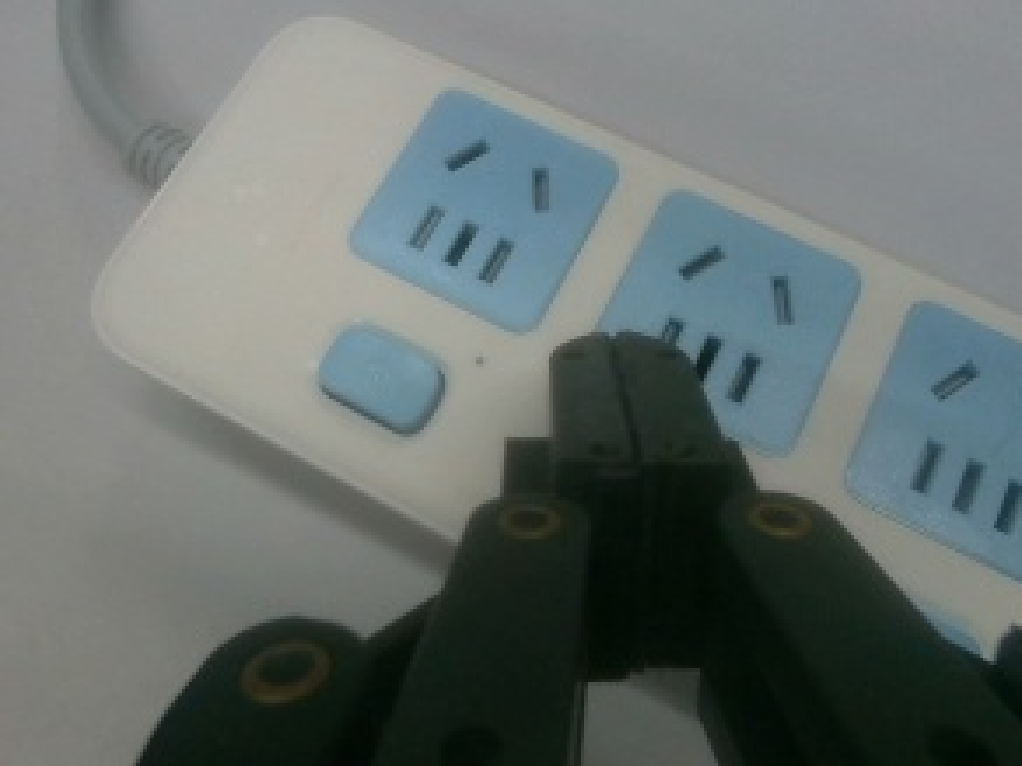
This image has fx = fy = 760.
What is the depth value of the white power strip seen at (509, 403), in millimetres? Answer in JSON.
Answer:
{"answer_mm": 113}
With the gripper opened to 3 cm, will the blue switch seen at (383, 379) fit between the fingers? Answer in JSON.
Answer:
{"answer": true}
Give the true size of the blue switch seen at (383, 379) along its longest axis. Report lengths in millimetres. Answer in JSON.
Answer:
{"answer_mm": 18}
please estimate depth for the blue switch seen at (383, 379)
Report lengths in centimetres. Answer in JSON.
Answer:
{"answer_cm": 11.3}
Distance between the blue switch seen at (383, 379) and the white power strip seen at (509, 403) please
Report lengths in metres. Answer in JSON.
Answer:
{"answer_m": 0.019}
